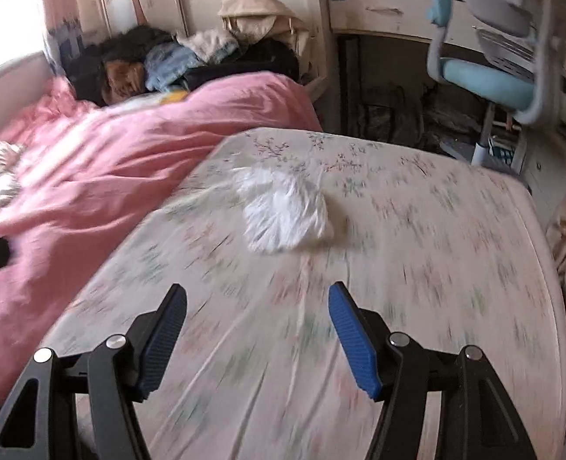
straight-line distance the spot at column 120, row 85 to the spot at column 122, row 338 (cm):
114.7
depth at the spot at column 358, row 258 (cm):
24.3
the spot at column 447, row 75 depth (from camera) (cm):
55.4
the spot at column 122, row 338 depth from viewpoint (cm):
6.8
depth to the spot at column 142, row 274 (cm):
23.9
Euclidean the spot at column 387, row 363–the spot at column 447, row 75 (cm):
79.9
